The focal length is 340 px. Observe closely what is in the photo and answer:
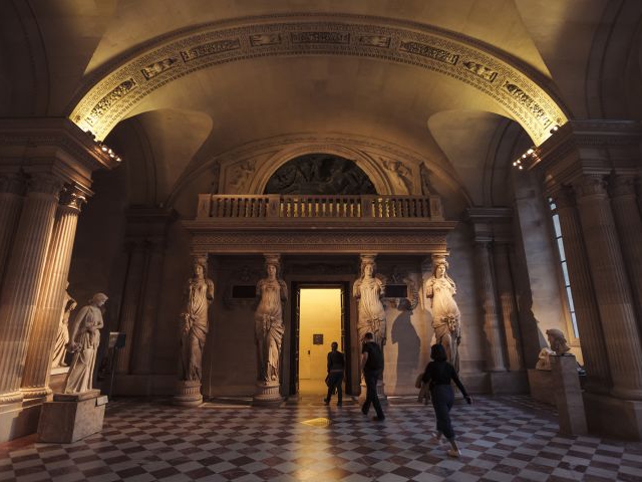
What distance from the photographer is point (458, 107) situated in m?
7.79

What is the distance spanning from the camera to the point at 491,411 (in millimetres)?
6377

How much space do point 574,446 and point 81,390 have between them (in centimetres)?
659

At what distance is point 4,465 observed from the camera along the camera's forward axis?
379 cm

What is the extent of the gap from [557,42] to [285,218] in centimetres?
600

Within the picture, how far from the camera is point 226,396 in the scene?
8478mm

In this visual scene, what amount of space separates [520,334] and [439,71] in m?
6.51

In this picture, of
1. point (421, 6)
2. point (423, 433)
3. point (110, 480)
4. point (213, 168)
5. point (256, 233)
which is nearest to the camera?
point (110, 480)

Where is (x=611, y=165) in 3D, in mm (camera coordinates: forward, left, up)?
(5367, -4579, 1190)

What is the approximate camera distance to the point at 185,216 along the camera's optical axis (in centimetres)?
978

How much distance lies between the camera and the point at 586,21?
5.30 meters

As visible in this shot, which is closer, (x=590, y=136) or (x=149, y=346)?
(x=590, y=136)

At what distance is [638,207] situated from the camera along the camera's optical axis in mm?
5237

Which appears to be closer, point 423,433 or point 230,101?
point 423,433

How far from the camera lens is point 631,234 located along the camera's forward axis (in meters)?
5.12

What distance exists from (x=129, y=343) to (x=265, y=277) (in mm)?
3627

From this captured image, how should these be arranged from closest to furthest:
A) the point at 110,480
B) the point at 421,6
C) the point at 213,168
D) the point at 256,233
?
1. the point at 110,480
2. the point at 421,6
3. the point at 256,233
4. the point at 213,168

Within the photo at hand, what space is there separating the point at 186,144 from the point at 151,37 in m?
3.21

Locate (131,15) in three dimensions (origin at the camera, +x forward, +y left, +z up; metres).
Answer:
(5.70, 3.10, 3.69)

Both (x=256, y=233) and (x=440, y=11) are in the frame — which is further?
(x=256, y=233)

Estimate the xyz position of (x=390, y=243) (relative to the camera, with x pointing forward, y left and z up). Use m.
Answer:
(8.12, -1.65, -0.06)

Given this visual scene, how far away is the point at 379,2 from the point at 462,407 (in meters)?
7.75

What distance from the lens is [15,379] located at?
4851mm
